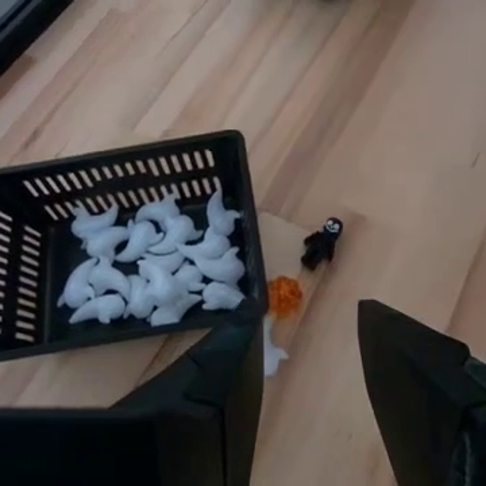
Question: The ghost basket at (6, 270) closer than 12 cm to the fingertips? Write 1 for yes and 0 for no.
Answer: 0

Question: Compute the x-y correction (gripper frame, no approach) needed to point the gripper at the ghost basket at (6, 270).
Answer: 16.7 cm left, 4.2 cm down

